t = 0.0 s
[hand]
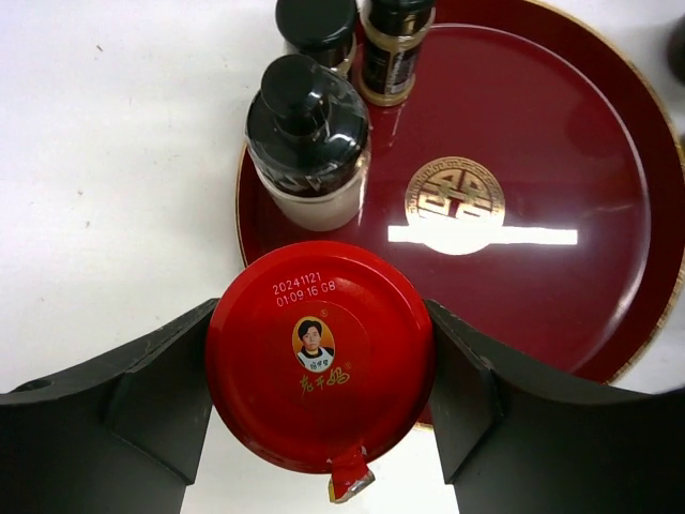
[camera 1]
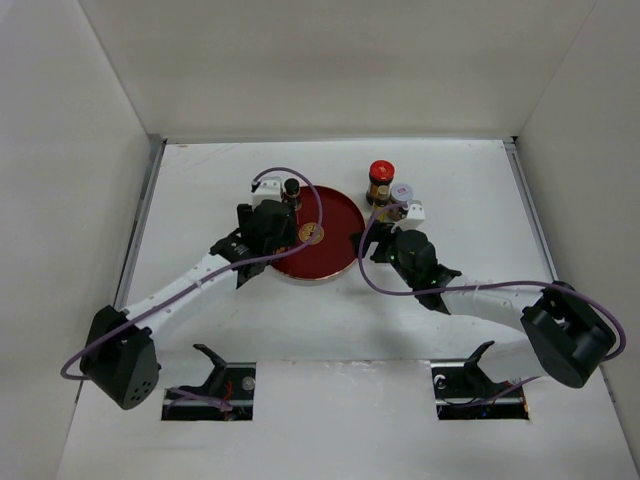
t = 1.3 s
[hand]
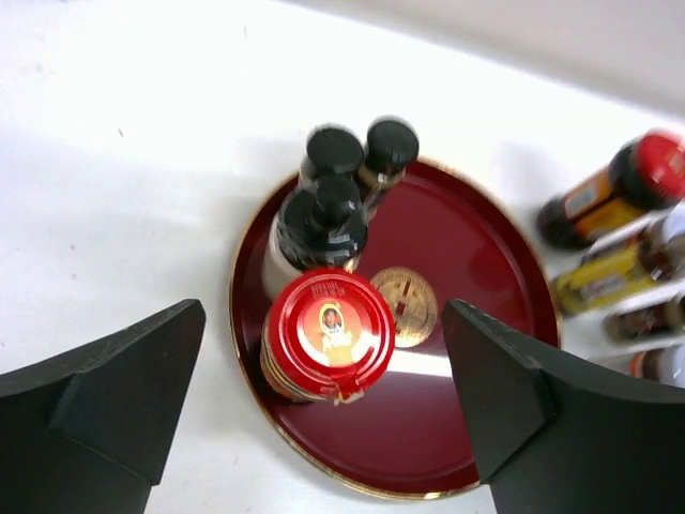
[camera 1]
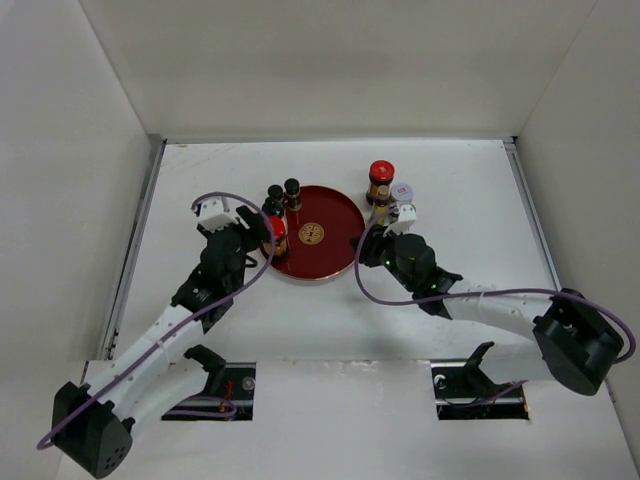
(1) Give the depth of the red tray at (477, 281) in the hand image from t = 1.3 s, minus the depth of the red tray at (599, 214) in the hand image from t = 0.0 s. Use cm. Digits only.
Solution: 11.2
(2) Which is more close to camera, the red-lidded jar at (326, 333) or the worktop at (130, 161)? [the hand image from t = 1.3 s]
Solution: red-lidded jar
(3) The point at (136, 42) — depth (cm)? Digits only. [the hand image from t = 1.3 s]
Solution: 40.7
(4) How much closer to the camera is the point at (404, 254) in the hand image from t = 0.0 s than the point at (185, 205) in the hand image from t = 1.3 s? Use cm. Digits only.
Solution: 6.6
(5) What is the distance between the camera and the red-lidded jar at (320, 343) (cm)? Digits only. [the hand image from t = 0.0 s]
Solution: 11.7
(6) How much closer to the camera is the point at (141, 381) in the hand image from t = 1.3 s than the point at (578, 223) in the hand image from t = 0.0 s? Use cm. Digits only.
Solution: 18.8
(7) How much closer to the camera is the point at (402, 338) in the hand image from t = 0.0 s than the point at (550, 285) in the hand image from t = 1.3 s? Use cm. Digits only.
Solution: 31.2
